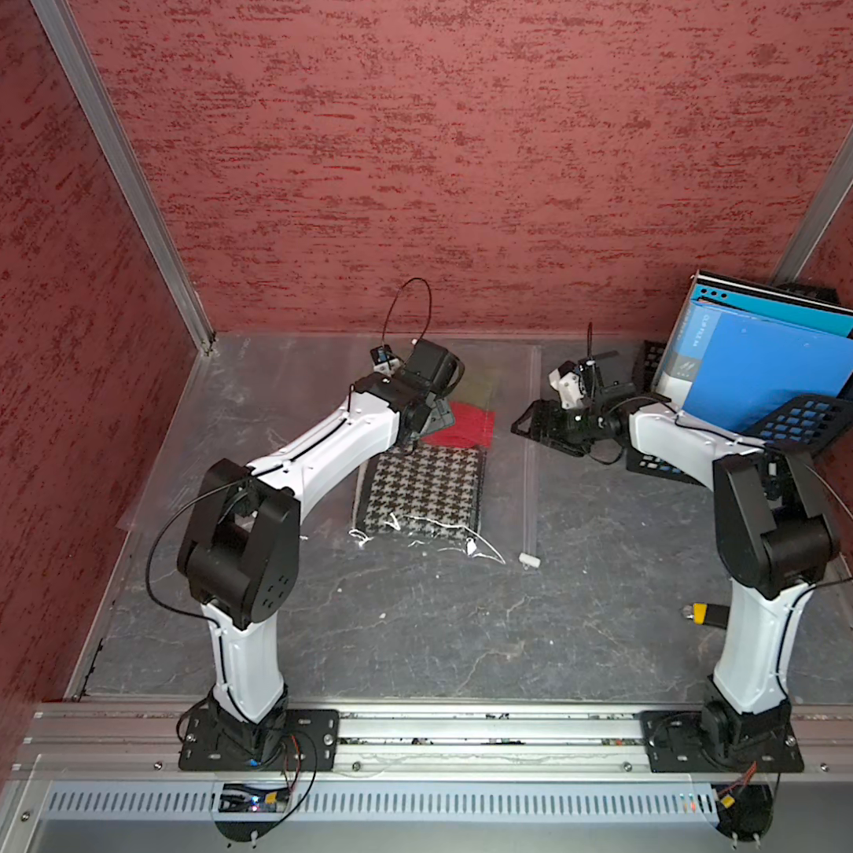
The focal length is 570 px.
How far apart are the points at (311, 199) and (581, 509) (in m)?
0.719
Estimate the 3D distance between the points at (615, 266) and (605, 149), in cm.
24.5
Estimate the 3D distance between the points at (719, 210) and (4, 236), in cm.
109.7
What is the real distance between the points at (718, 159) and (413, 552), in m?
0.823
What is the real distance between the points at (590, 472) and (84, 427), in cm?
83.2
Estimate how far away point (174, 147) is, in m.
0.942
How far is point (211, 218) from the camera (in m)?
1.045
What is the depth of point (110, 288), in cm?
93.5
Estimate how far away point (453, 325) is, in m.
1.246
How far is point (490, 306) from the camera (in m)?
1.193
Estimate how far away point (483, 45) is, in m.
0.810
